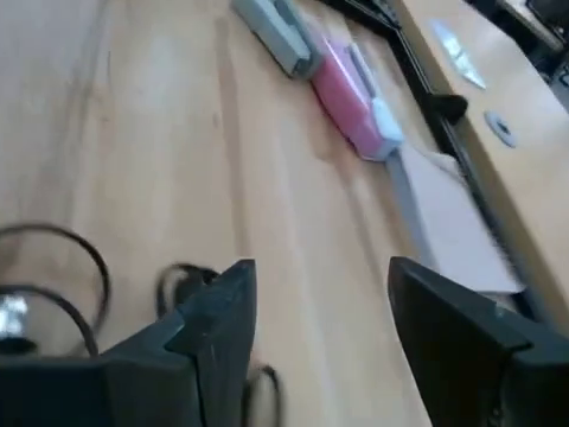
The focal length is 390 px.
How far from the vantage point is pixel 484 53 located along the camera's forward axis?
860 millimetres

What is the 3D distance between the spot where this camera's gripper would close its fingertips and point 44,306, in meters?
0.138

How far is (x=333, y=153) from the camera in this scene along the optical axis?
0.363 m

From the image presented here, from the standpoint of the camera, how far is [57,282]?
0.594 feet

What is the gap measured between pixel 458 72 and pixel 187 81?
0.522 metres

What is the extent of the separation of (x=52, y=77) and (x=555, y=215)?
624mm

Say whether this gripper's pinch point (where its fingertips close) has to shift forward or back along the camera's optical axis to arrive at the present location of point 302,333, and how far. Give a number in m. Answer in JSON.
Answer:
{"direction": "forward", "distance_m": 0.129}

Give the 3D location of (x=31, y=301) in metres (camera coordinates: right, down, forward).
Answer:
(-0.113, 0.039, 0.171)

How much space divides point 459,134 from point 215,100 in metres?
0.405

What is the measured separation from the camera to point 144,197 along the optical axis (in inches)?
9.05

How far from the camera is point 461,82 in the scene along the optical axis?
0.631 m

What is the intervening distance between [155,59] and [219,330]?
28.6 cm

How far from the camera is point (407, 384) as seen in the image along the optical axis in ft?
0.859

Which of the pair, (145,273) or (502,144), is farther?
(502,144)

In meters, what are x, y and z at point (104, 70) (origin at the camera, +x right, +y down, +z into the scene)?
(-0.124, -0.099, 0.265)

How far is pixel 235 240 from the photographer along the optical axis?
0.249 metres

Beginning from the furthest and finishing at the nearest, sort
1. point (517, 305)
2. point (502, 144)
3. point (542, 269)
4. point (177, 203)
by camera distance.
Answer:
point (502, 144), point (542, 269), point (517, 305), point (177, 203)

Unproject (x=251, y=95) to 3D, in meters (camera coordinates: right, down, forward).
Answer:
(-0.029, -0.105, 0.343)

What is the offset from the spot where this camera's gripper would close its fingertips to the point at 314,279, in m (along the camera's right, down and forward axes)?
(0.009, 0.027, 0.158)

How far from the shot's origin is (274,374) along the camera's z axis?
0.703ft

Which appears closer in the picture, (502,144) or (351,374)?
(351,374)

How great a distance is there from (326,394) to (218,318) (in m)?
0.182

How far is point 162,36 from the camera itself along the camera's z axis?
31.9 centimetres

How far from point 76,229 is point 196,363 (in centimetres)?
17.1

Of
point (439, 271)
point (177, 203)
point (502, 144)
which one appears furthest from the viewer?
point (502, 144)

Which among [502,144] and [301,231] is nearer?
[301,231]

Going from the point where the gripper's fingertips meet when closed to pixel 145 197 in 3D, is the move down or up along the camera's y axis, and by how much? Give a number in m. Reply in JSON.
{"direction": "up", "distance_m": 0.028}
